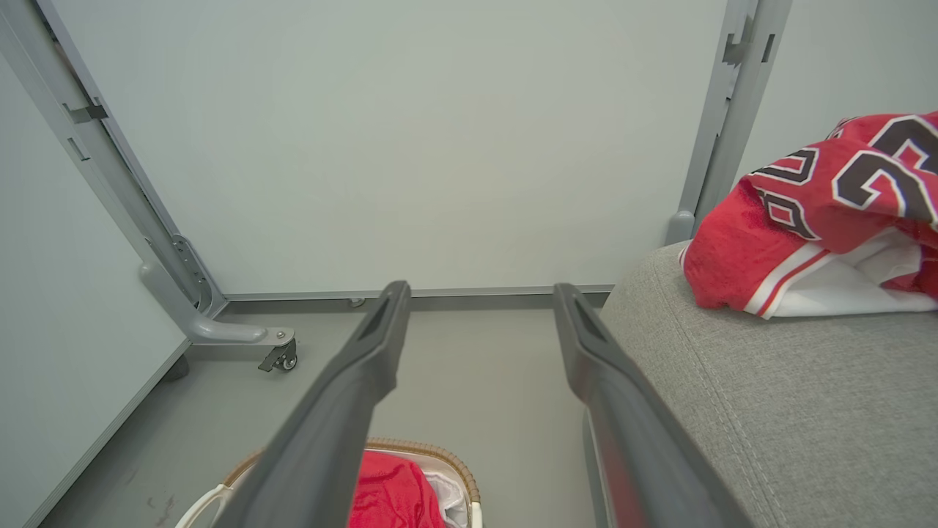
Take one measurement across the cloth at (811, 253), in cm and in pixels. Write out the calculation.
Physical size ≈ 11.5 cm
Edges: (806, 146), (815, 315)
Apparent size = √((815 − 806)² + (315 − 146)²) = 169 px
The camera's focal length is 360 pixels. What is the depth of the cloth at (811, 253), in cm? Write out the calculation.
Distance from the camera = focal length × physical size ÷ apparent size = 360 × 11.5 ÷ 169 = 24.5 cm
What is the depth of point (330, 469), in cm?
6.1
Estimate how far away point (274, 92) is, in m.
0.55
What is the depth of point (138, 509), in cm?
51.8
